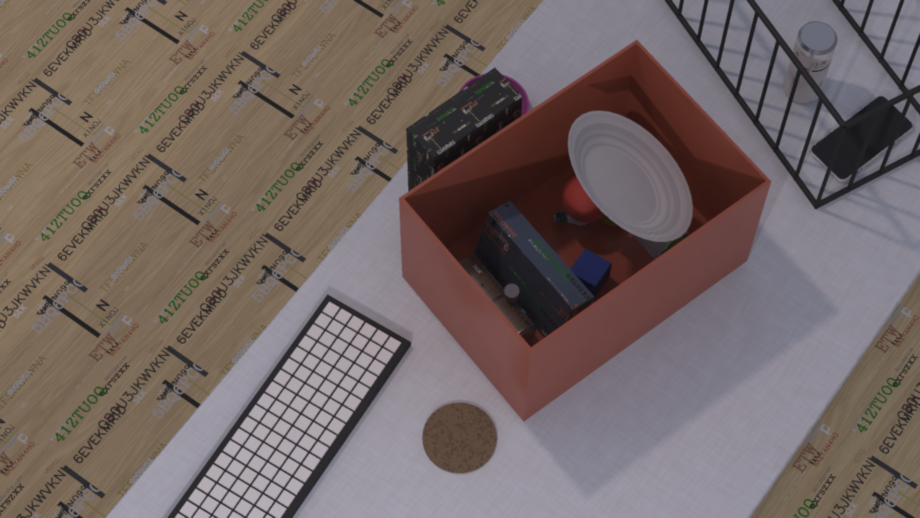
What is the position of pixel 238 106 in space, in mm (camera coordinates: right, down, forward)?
(-385, -264, 3497)

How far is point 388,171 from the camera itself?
3.442 meters

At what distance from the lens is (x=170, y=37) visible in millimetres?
3559

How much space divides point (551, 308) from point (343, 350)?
27.5 cm

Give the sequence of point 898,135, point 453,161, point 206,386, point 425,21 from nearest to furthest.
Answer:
point 453,161 < point 898,135 < point 206,386 < point 425,21

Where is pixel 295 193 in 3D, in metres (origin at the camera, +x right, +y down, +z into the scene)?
(-0.279, -0.112, 3.422)

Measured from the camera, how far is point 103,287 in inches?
131.52

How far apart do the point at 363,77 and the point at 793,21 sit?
93.0cm

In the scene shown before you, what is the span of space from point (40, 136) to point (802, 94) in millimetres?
1384

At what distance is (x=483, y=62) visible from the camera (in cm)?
354.2

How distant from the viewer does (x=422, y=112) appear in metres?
3.495

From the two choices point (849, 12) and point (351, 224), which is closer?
point (849, 12)

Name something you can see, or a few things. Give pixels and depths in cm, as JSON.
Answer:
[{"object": "coaster", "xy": [459, 437], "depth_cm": 256.4}, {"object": "keyboard", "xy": [297, 418], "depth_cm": 256.4}]

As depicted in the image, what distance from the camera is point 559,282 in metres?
2.556

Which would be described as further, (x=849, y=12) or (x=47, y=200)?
(x=47, y=200)

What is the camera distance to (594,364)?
101.97 inches

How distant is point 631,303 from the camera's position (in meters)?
2.494

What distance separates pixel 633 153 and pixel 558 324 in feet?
0.782
